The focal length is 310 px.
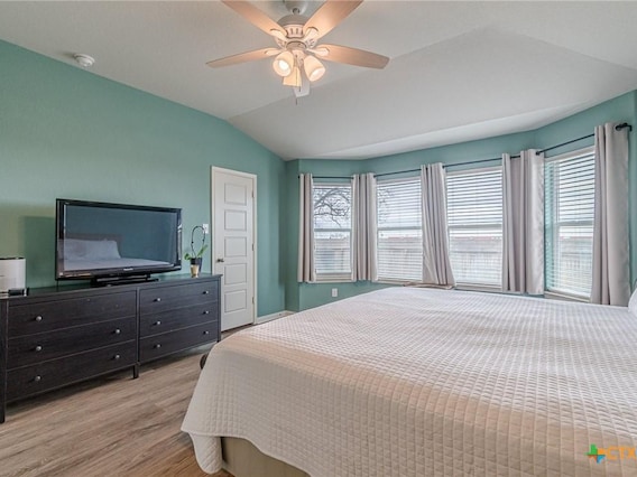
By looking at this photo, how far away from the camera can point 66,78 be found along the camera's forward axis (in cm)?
270

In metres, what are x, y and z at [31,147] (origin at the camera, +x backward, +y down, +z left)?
(-2.53, -0.73, 2.29)

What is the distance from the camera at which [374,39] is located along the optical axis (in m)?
2.28

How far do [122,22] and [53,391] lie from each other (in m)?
2.78

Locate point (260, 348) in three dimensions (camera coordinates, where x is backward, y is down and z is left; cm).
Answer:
(-137, 48, 25)

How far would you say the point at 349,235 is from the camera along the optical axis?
469 cm

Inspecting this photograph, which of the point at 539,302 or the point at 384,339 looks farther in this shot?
the point at 539,302

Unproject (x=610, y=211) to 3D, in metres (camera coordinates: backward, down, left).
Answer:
(-2.56, -0.23, -2.44)

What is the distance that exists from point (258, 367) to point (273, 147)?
144 inches

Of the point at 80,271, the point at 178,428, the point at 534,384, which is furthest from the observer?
the point at 80,271

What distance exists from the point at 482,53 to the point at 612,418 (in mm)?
2512

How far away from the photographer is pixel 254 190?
435 centimetres

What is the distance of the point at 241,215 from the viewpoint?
420 centimetres

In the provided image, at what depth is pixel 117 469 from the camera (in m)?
1.62

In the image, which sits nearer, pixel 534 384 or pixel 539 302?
pixel 534 384

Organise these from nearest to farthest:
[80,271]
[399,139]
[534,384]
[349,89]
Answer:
[534,384], [80,271], [349,89], [399,139]

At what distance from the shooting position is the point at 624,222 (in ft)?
8.32

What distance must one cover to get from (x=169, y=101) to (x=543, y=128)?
4064 mm

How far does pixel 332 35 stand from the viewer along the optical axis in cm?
224

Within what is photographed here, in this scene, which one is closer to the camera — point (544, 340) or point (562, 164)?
point (544, 340)

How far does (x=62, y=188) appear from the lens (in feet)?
8.81

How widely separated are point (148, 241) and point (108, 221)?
0.38m

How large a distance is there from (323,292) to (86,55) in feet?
12.1
